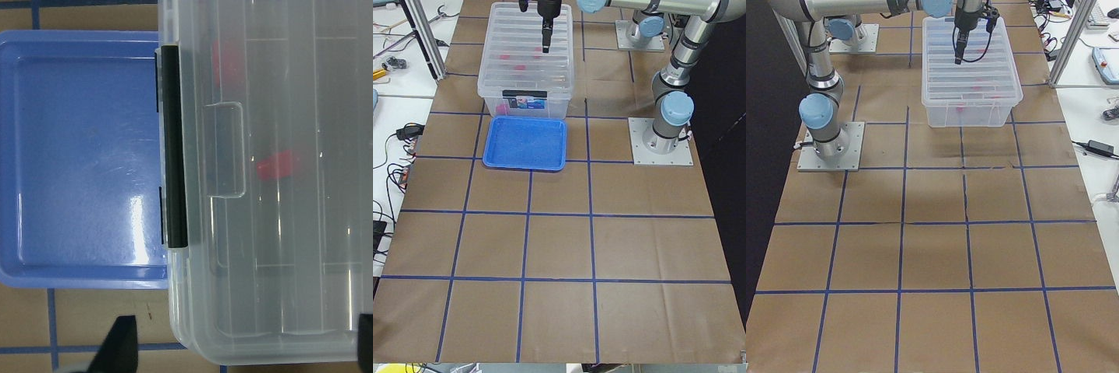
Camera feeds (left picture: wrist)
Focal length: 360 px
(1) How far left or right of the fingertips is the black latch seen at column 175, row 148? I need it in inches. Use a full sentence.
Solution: Compared with the fingertips, the black latch seen at column 175, row 148 sits off to the side by 2.1 inches to the left.
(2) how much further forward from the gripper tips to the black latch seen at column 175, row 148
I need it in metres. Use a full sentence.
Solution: Counting only the direction the gripper points, the black latch seen at column 175, row 148 is ahead of the jaw tips by 0.165 metres.
